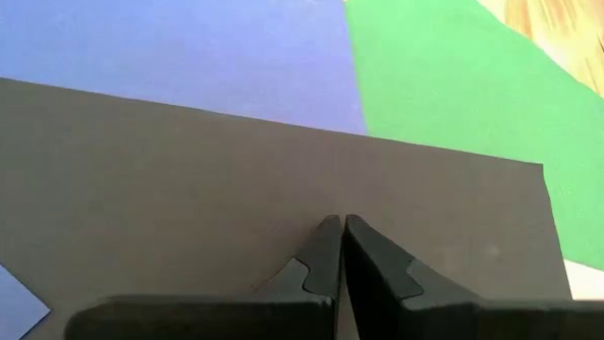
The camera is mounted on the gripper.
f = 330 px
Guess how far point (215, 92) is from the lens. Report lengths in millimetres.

112 millimetres.

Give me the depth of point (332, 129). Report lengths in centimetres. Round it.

12 centimetres.

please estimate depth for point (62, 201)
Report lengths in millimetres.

92 millimetres.

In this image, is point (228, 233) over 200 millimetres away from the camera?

Nope.

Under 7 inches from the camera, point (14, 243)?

Yep.

